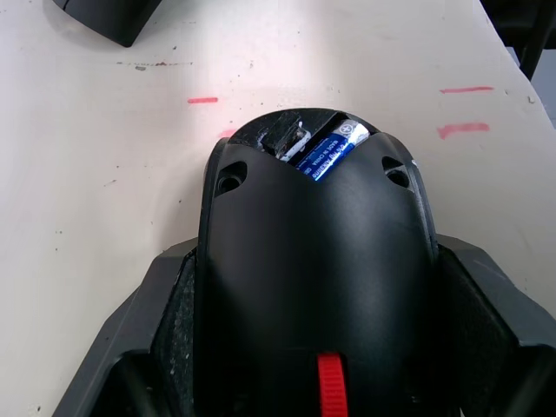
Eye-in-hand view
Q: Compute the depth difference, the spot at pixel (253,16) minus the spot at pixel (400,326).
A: 8.1 centimeters.
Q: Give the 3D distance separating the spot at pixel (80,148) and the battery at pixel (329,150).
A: Approximately 9.0 centimeters.
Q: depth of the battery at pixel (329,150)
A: Looks like 9.0 centimeters.
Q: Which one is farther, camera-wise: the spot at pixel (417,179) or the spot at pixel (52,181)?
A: That would be the spot at pixel (52,181).
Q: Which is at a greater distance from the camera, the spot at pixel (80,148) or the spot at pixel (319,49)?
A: That would be the spot at pixel (319,49).
